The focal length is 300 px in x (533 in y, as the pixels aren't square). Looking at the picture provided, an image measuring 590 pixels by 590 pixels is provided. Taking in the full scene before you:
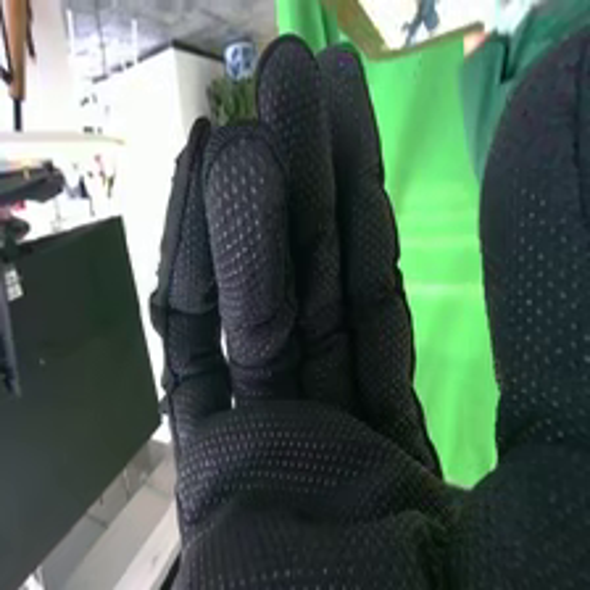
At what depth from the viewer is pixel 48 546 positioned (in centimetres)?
54.5

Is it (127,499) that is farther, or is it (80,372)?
(127,499)

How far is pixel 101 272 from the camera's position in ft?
2.200

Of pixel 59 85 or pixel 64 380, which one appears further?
pixel 59 85

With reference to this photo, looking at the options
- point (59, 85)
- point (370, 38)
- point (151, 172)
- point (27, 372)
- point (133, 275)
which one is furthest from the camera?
point (151, 172)

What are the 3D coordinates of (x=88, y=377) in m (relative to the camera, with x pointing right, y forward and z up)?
(-0.446, 0.626, -0.102)

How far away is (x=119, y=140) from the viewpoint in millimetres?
595

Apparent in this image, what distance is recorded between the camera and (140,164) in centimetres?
237.5

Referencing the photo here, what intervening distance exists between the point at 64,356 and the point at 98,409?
0.314ft

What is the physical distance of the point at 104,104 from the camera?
2387mm

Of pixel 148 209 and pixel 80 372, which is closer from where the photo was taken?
pixel 80 372

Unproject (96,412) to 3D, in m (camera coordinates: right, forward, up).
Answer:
(-0.435, 0.636, -0.145)

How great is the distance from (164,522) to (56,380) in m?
2.032

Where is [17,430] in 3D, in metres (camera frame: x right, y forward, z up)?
(-0.486, 0.511, -0.134)

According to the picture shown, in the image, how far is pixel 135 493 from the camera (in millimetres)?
2514

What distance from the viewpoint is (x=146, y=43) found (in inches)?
79.87

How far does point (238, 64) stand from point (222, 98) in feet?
0.655

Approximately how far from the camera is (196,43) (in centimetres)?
216.2

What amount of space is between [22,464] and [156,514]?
211.1 cm

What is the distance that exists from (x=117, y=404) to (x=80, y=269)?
0.187 meters

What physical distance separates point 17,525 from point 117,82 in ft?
7.697

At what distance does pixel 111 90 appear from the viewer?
7.694 feet

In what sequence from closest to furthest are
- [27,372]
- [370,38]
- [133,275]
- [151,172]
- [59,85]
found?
[370,38], [27,372], [133,275], [59,85], [151,172]
